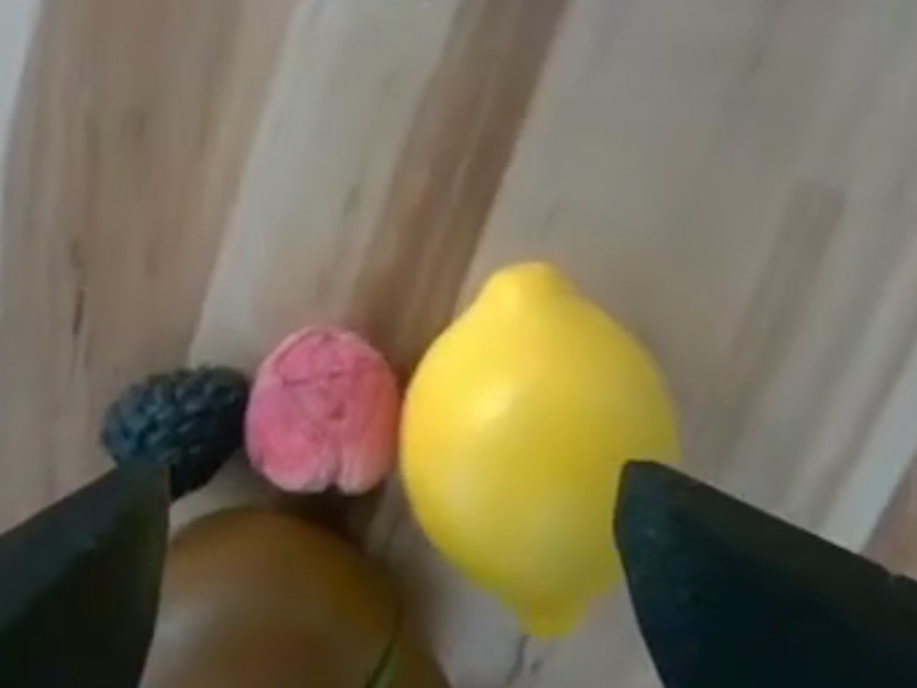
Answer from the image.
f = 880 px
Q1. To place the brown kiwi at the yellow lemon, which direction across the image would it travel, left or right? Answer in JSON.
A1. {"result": "right"}

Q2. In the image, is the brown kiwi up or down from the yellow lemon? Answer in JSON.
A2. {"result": "down"}

